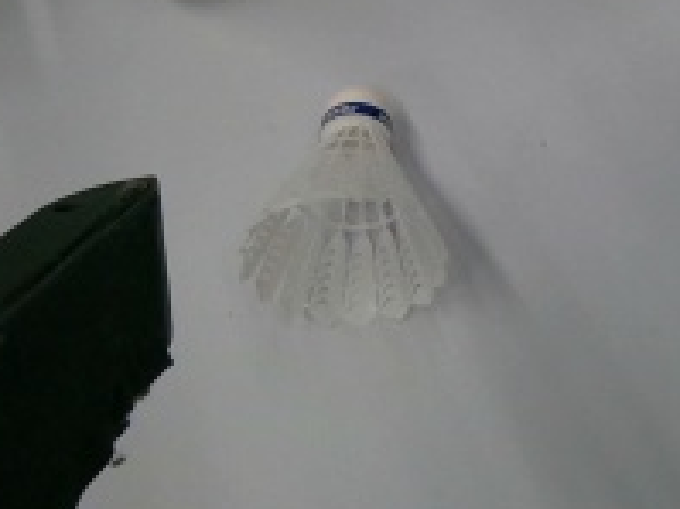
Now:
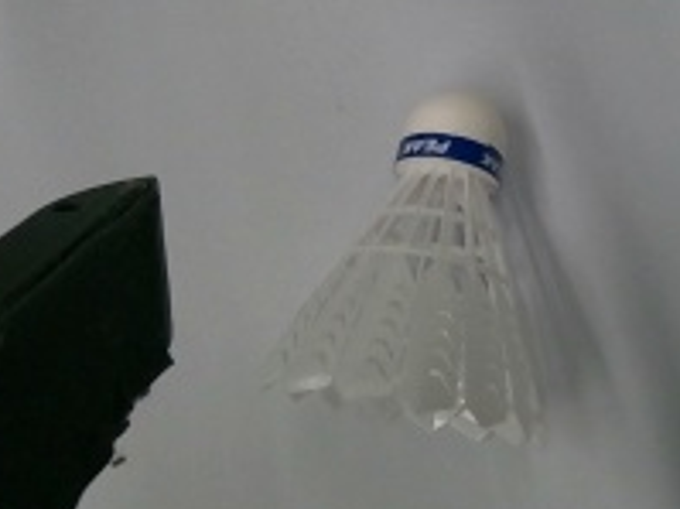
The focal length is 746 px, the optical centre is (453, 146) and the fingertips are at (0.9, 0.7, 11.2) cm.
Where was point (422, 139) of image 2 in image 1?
[338, 108]
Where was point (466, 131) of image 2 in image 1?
[368, 100]
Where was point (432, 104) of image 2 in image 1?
[341, 95]
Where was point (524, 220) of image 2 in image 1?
[414, 169]
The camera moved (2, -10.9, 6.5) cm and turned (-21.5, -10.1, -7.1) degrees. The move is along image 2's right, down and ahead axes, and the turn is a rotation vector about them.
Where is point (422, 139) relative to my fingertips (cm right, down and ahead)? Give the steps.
Match in image 1: (338, 108)
Lens distortion: small
Corrected for the turn = (338, 108) rotated by (21.5, 10.1, 7.1) degrees = (492, -198)
Shift in y = -198 - 139 = -337 px
Pixels from centre = -198 - 146 = -344 px
Depth = (focal length * move down - pixels from centre * move ahead) / shift = (746 * (-10.9) - (-344) * 6.5) / (-337) = (-8131.4 - (-2236)) / (-337) = -5895.4 / (-337) = 17.5 cm
Right of the camera = (x - centre x) * depth / focal length = (422 - 453) * 17.5 / 746 = -0.7 cm
Down from the camera = (y - centre y) * depth / focal length = (139 - 146) * 17.5 / 746 = -0.2 cm
Offset = (right, down, depth) - fingertips = (-0.7, -0.2, 17.5) - (0.9, 0.7, 11.2) = (-1.6, -0.9, 6.3) cm
Is that point where the fingertips would close? no
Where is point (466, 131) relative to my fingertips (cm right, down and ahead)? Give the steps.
Match in image 1: (368, 100)
Lens distortion: small
Corrected for the turn = (368, 100) rotated by (21.5, 10.1, 7.1) degrees = (525, -205)
Shift in y = -205 - 131 = -336 px
Pixels from centre = -205 - 146 = -351 px
Depth = (focal length * move down - pixels from centre * move ahead) / shift = (746 * (-10.9) - (-351) * 6.5) / (-336) = (-8131.4 - (-2281.5)) / (-336) = -5849.9 / (-336) = 17.4 cm
Right of the camera = (x - centre x) * depth / focal length = (466 - 453) * 17.4 / 746 = 0.3 cm
Down from the camera = (y - centre y) * depth / focal length = (131 - 146) * 17.4 / 746 = -0.3 cm
Offset = (right, down, depth) - fingertips = (0.3, -0.3, 17.4) - (0.9, 0.7, 11.2) = (-0.6, -1.0, 6.2) cm
Is that point where the fingertips would close? no
